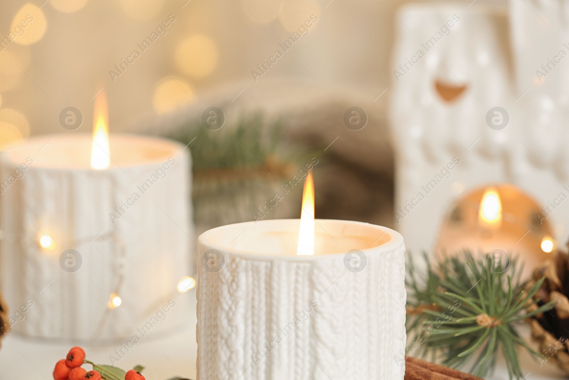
Measured along its longest side, the candle rim at (252, 254) is about eight centimetres.
Seen from the camera, the candle rim at (252, 254) lies at a depth of thirty-five centimetres.
